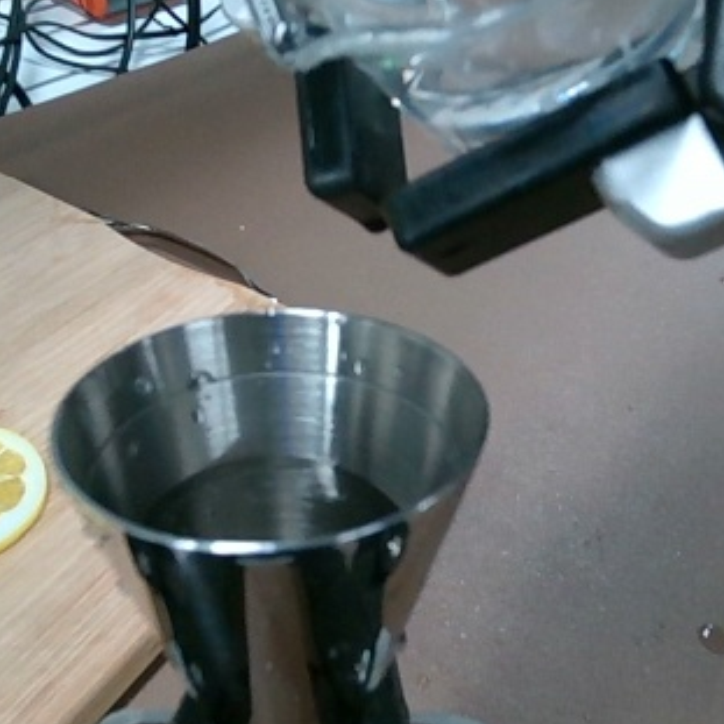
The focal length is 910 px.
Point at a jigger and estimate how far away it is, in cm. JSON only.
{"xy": [275, 459], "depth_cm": 12.0}
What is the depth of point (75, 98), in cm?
54.1
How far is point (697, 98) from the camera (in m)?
0.11
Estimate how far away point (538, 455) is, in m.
0.36
